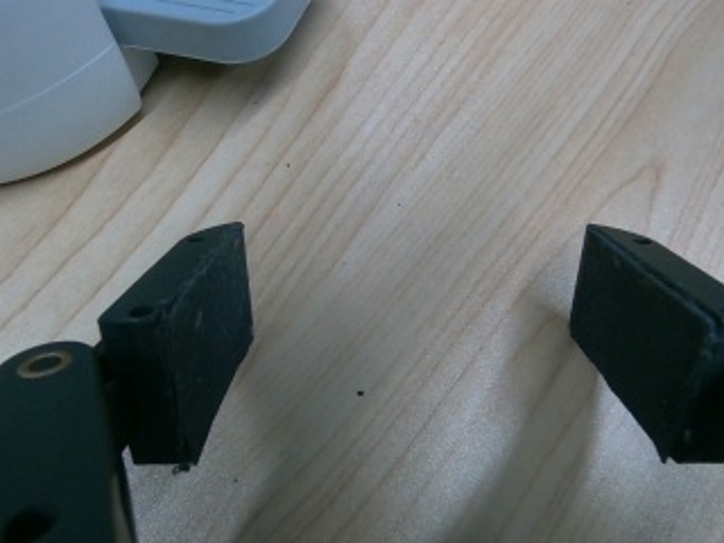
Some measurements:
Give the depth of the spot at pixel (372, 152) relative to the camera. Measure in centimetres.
12.4 cm
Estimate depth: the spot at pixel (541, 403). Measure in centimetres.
9.7 cm
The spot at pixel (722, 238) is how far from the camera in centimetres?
11.2 cm
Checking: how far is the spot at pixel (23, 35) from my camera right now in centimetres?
9.5 cm
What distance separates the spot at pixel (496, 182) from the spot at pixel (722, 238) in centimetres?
5.4 cm
